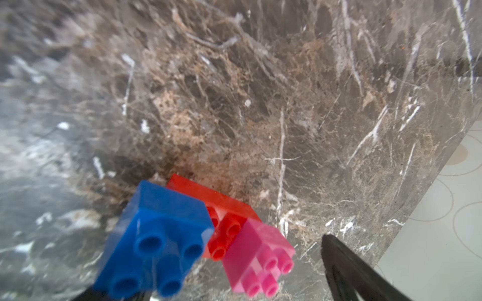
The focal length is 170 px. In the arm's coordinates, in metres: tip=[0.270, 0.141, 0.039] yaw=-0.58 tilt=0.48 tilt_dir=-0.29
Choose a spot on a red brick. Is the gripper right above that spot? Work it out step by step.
Red brick: pixel (209, 198)
Going straight down, the gripper lands at: (241, 245)
Gap right in the picture ≈ -0.013 m
Gap up in the picture ≈ 0.024 m
Picture right, in the arm's axes = (cos(yaw), sin(yaw)) = (cos(-0.58), sin(-0.58)) = (0.836, -0.548)
Picture up, in the arm's axes = (-sin(yaw), cos(yaw)) = (0.548, 0.836)
Move = gap right * picture right + gap up * picture up = -0.013 * (0.836, -0.548) + 0.024 * (0.548, 0.836) = (0.002, 0.027) m
Goal = tip + move = (0.270, 0.141) + (0.002, 0.027) = (0.272, 0.168) m
Length of the move = sqrt(0.002^2 + 0.027^2) = 0.027 m
Lined up (within 0.02 m)? 0.027 >= 0.02, so no
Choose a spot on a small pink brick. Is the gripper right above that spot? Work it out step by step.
Small pink brick: pixel (258, 244)
Going straight down, the gripper lands at: (241, 245)
Gap right in the picture ≈ 0.007 m
Gap up in the picture ≈ 0.004 m
Picture right, in the arm's axes = (cos(yaw), sin(yaw)) = (cos(-0.58), sin(-0.58)) = (0.836, -0.548)
Picture up, in the arm's axes = (-sin(yaw), cos(yaw)) = (0.548, 0.836)
Move = gap right * picture right + gap up * picture up = 0.007 * (0.836, -0.548) + 0.004 * (0.548, 0.836) = (0.008, 0.000) m
Goal = tip + move = (0.270, 0.141) + (0.008, 0.000) = (0.278, 0.141) m
Length of the move = sqrt(0.008^2 + 0.000^2) = 0.008 m
Lined up (within 0.02 m)? 0.008 < 0.02, so yes
